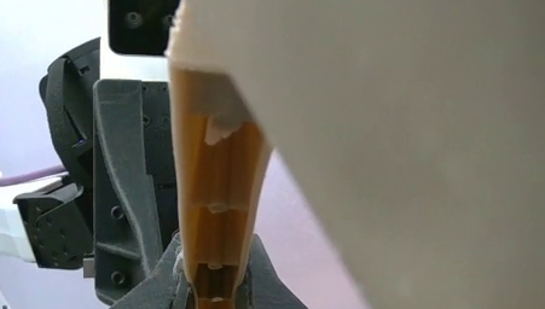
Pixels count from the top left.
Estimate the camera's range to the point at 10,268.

about 78.5 cm

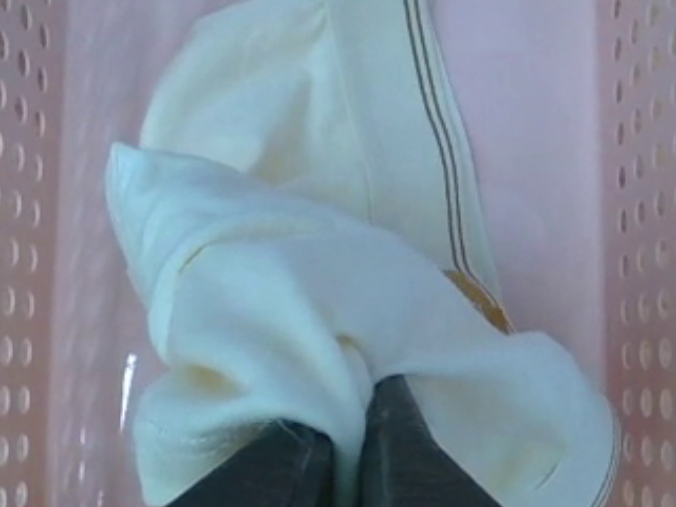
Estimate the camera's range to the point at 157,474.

about 13.4 cm

